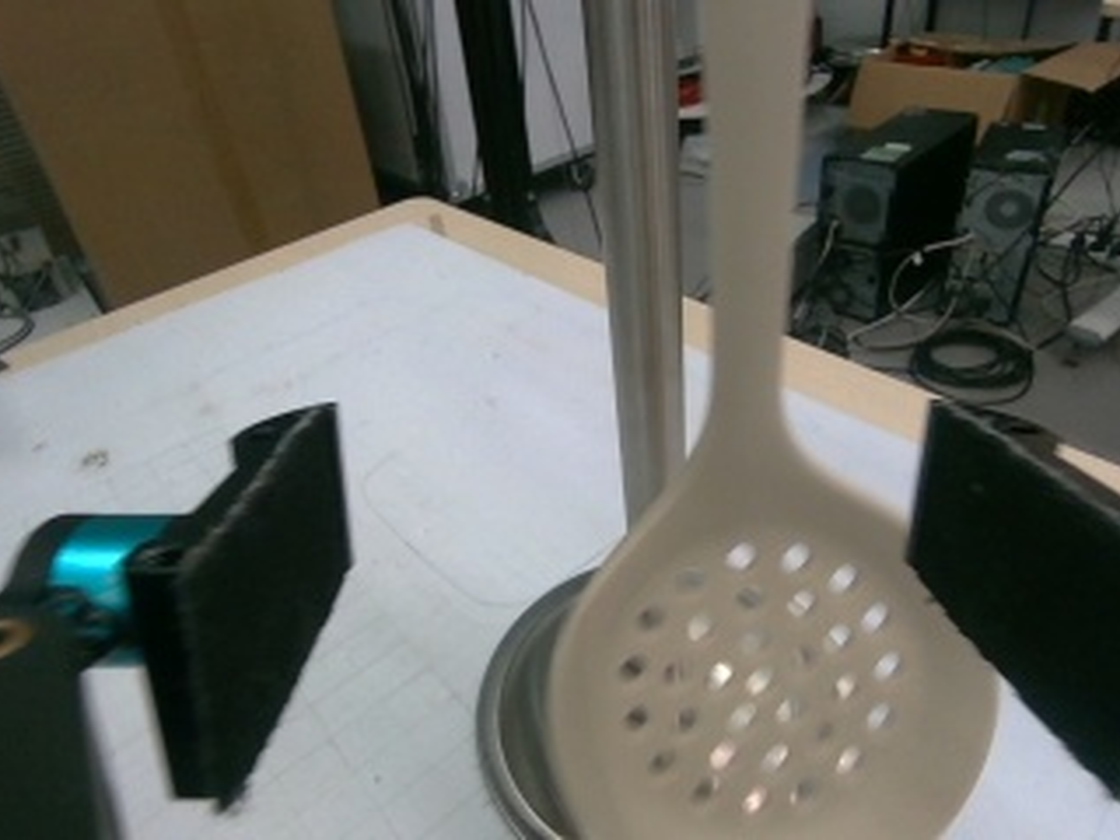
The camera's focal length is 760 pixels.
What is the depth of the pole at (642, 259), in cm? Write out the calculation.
Actual span ≈ 1.6 cm
Opposite edges: (607, 262), (677, 257)
Span in the image = sqrt((677 - 607)^2 + (262 - 257)^2) = 70 px
Depth = focal length * actual span / span in the image = 760 * 1.6 / 70 = 17.4 cm
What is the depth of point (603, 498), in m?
0.394
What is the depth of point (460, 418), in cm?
46.9
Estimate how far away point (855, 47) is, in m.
2.931
